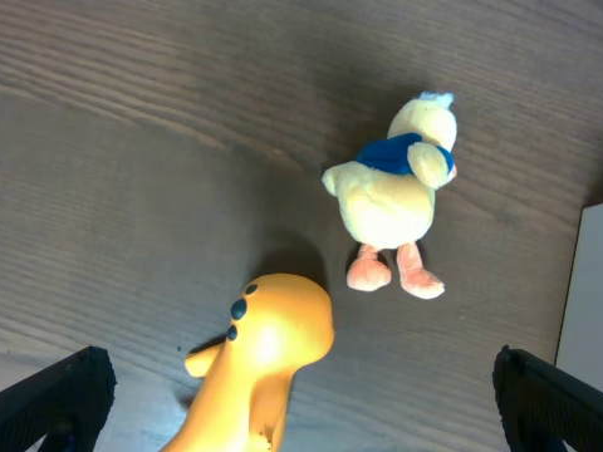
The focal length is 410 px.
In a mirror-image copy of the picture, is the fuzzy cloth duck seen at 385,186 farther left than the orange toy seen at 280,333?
Yes
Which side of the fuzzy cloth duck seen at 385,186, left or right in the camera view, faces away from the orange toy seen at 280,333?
Right
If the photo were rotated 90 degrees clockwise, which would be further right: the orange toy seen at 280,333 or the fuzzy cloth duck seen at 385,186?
The fuzzy cloth duck
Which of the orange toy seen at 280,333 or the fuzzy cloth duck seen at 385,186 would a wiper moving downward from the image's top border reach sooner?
The fuzzy cloth duck
